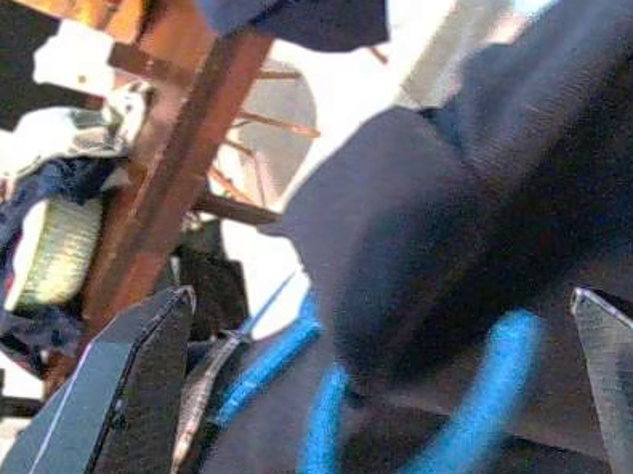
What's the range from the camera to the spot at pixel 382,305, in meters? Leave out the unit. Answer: 0.107
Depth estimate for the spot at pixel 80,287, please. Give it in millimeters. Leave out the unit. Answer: 943
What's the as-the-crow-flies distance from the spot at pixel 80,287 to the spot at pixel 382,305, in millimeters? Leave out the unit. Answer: 909
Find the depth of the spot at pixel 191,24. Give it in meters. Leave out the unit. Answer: 0.808
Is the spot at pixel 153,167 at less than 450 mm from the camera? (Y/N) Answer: N
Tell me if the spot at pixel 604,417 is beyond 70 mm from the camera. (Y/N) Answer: Y
